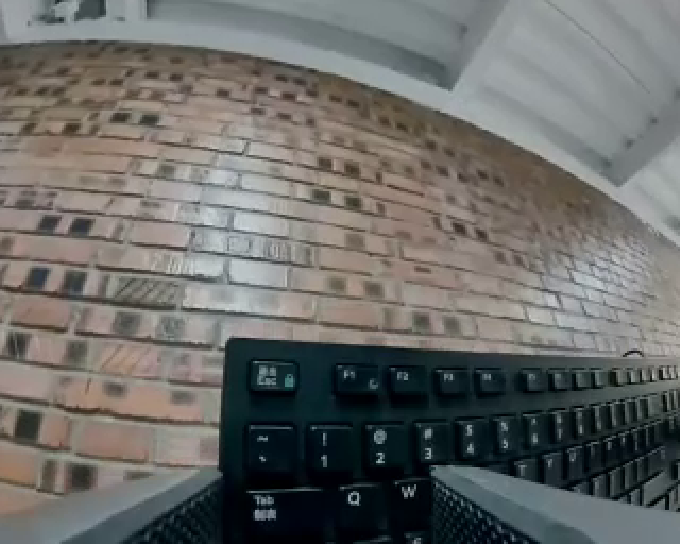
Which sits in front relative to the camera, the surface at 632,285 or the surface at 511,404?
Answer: The surface at 511,404
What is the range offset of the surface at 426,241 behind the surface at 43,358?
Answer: 40.5 centimeters
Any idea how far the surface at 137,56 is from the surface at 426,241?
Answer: 109.4 centimeters
